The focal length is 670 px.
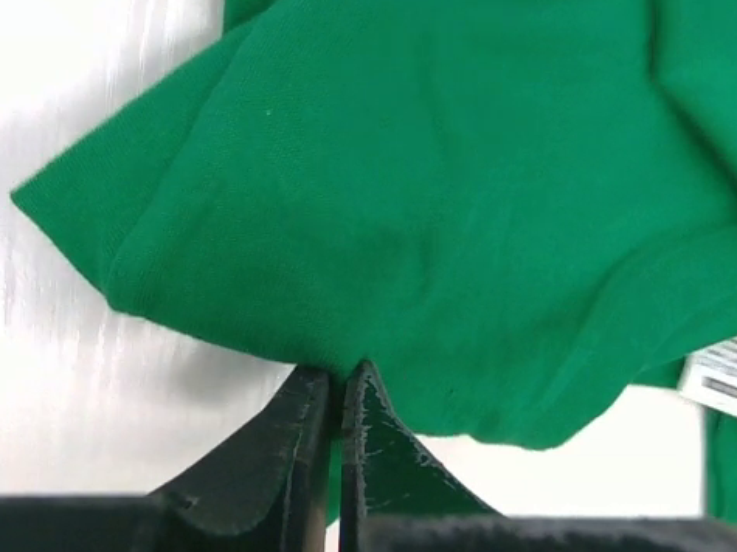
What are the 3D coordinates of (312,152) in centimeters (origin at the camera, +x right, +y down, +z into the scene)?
(-1.3, -2.9, 15.5)

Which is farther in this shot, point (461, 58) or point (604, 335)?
point (604, 335)

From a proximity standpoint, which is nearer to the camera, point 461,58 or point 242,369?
point 461,58

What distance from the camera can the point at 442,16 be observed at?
162 millimetres

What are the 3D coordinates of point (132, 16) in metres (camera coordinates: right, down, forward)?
(-0.055, -0.061, 0.154)

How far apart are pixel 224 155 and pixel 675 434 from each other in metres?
0.203

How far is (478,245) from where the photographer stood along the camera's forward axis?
0.181 m

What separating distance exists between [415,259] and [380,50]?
2.08 inches

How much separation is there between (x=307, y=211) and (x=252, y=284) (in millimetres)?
22

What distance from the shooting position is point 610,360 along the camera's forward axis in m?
0.203

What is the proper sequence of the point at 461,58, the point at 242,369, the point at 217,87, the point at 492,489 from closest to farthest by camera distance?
the point at 217,87, the point at 461,58, the point at 242,369, the point at 492,489

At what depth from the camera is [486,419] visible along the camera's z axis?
0.634 ft

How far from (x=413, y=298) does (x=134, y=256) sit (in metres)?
0.070

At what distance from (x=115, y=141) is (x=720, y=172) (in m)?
0.173

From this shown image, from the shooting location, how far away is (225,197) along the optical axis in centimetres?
15.1

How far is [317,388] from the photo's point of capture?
0.122 metres

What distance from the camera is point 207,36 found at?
0.160 meters

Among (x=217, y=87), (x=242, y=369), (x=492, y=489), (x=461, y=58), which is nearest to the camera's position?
(x=217, y=87)

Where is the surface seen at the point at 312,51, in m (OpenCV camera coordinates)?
(-0.013, -0.051, 0.151)

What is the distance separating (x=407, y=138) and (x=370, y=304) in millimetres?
43

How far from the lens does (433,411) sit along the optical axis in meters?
0.187

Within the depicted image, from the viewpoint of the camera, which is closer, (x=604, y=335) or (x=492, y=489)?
(x=604, y=335)

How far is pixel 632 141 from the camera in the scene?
191 millimetres
